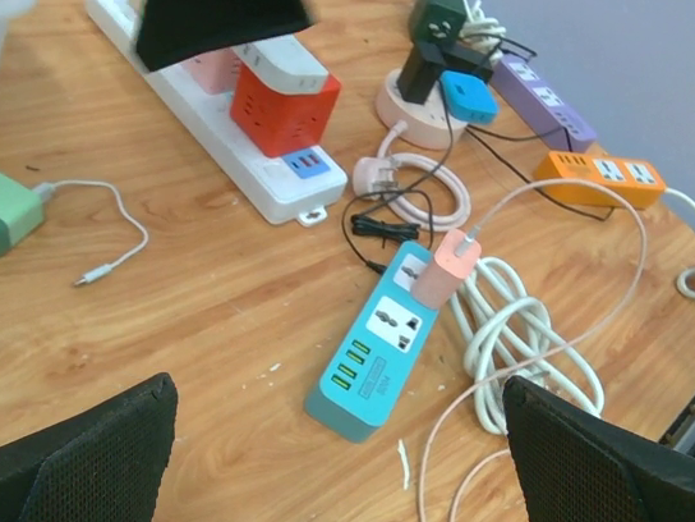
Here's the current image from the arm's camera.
If a horizontal line swept down the image from its top edge, which would it touch first, the pink plug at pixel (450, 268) or the blue USB socket block at pixel (353, 397)?
Answer: the pink plug
If someone crossed the long white power strip over to the gripper's opposite side, would it move left or right as seen by the camera?
Answer: right
Which side of the pink plug is its near side to the gripper, right or left, as the camera sees it?
Answer: left
Suppose the camera were aimed squarely at the long white power strip. Which way, right or left, should it pan to center the pink plug?
Answer: right
